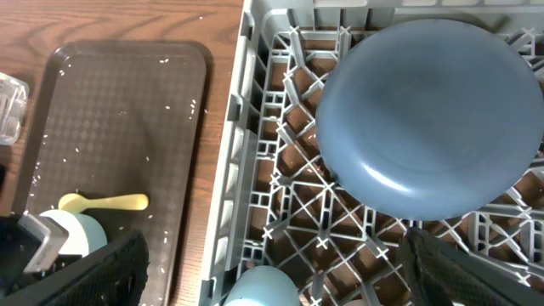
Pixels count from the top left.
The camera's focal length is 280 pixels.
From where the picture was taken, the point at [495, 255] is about 0.29 metres away.
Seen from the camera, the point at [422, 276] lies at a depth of 0.08 metres.
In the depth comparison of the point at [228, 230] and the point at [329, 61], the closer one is the point at [228, 230].
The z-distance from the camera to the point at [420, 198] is 0.23 metres.
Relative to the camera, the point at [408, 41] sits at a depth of 0.25 metres.
